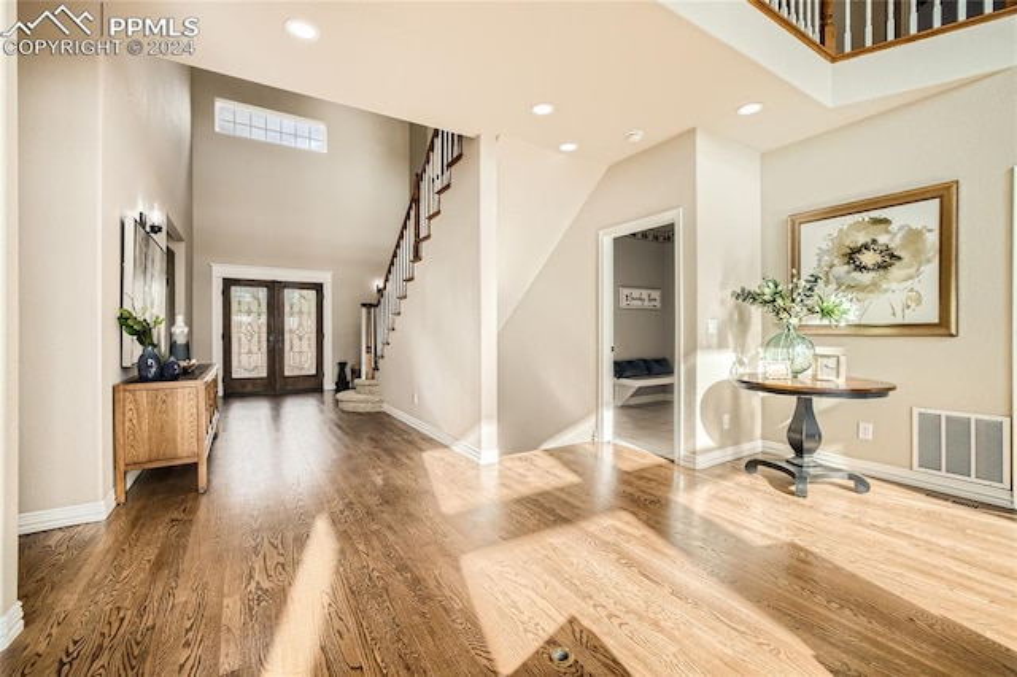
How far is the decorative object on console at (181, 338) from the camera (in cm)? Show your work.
Edge pixels: (180, 314), (180, 361)
True span ≈ 39.3 cm
Span in the image = 361 - 314 = 47 px
Focal length ≈ 450 px
Depth = focal length · true span / span in the image = 450 · 39.3 / 47 = 376.3 cm
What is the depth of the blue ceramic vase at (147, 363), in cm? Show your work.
Edge pixels: (149, 345), (149, 381)
True span ≈ 24.1 cm
Span in the image = 381 - 345 = 36 px
Depth = focal length · true span / span in the image = 450 · 24.1 / 36 = 301.2 cm
